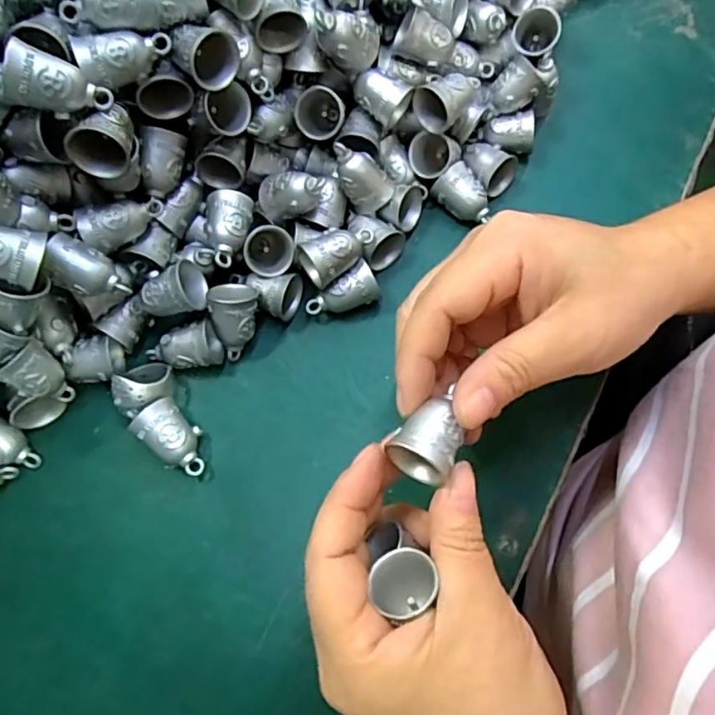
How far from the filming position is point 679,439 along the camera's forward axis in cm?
24.3

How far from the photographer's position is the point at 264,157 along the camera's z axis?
1.010 feet

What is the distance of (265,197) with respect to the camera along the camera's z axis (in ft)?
0.991

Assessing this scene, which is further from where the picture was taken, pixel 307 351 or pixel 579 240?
pixel 307 351

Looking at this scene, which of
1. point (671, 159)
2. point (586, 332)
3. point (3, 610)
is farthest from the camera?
point (671, 159)

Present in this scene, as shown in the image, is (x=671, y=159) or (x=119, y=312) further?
(x=671, y=159)

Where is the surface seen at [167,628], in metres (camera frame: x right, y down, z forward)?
(-0.084, 0.120, 0.270)

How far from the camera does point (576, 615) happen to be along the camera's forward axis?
0.256 m

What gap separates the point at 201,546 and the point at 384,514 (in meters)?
0.095

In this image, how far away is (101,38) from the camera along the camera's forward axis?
241mm

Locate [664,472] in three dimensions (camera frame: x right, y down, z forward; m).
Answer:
(0.125, 0.047, 0.244)

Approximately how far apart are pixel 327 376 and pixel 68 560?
0.147 m

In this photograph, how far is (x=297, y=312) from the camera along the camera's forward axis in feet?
1.031

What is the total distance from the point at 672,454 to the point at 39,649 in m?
0.283

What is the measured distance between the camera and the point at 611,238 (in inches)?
8.67

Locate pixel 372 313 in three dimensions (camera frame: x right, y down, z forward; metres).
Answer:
(0.008, -0.024, 0.314)

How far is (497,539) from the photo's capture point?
0.912 feet

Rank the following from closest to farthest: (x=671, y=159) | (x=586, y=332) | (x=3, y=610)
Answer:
(x=586, y=332) → (x=3, y=610) → (x=671, y=159)

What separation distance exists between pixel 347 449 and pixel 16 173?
0.194 metres

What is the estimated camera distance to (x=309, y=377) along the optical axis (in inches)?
12.02

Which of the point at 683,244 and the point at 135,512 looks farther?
the point at 135,512

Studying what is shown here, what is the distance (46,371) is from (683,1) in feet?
1.421

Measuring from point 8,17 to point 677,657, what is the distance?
33.8 cm
